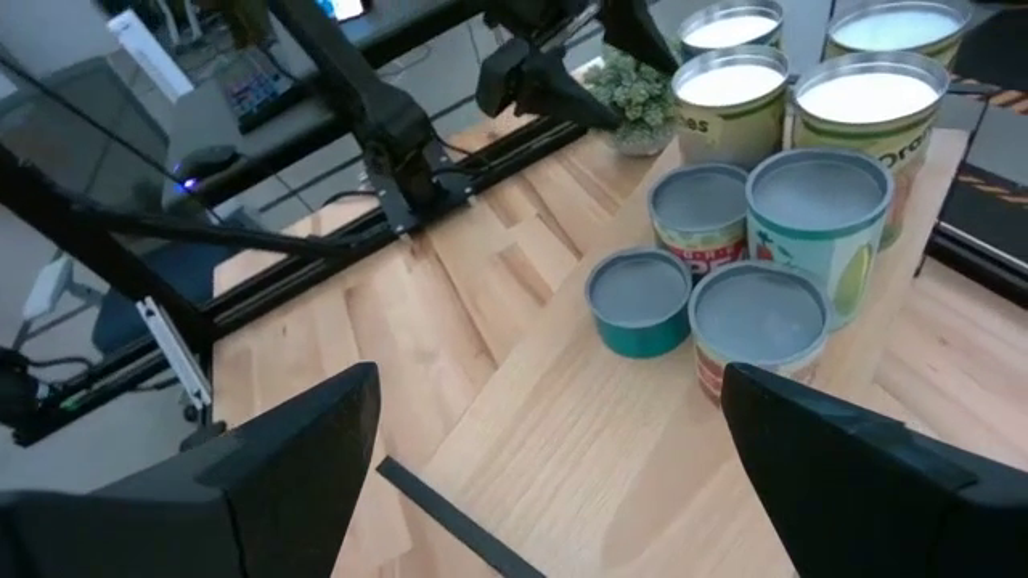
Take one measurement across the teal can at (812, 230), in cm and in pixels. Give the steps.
True size ≈ 6.5 cm
Endpoints: (748, 213), (877, 249)
Size in the image = √((877 - 748)² + (249 - 213)²) = 134 px
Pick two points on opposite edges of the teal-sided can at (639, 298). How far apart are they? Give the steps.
True size ≈ 7.0 cm
Endpoints: (639, 248), (639, 357)
Size in the image = 357 - 248 = 109 px
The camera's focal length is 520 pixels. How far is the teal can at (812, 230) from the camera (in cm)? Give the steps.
Distance from the camera = focal length · true size / size in the image = 520 · 6.5 / 134 = 25.2 cm
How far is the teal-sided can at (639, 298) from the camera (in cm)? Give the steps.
Distance from the camera = focal length · true size / size in the image = 520 · 7.0 / 109 = 33.4 cm
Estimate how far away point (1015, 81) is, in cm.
163.6
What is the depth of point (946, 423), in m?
0.376
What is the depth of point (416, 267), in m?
0.686
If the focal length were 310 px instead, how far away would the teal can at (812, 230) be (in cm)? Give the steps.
Distance from the camera = focal length · true size / size in the image = 310 · 6.5 / 134 = 15.0 cm
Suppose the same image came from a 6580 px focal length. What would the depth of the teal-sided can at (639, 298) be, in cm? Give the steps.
Distance from the camera = focal length · true size / size in the image = 6580 · 7.0 / 109 = 422.6 cm
